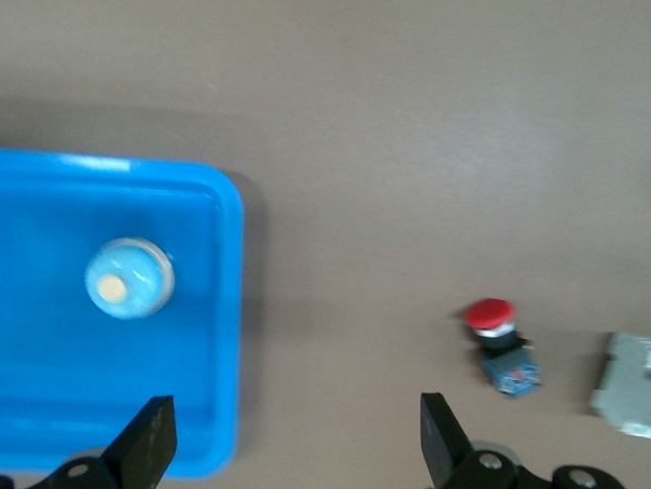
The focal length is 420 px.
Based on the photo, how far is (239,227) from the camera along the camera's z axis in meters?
0.32

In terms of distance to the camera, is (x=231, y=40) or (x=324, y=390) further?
(x=324, y=390)

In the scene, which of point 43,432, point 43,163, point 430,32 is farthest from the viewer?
point 43,432

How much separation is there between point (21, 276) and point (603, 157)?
19.52 inches

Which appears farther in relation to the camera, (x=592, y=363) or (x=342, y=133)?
(x=592, y=363)

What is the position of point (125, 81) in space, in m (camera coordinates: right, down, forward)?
(-0.157, -0.128, 0.327)

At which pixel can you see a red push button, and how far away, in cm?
(495, 340), 33.5 cm

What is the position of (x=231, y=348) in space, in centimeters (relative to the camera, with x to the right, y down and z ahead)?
(-7.4, 8.2, 32.8)

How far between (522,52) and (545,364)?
0.27 m

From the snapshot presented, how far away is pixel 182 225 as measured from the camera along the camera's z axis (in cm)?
34.3

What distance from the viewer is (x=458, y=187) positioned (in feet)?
1.13

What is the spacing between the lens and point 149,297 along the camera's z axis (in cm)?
32.1

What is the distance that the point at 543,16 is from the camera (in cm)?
32.7

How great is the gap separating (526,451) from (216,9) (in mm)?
465

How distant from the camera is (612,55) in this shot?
333 mm

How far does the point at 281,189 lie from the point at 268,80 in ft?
0.28

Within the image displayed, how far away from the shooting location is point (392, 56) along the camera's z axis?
1.080ft

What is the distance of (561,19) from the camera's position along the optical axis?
32.8cm
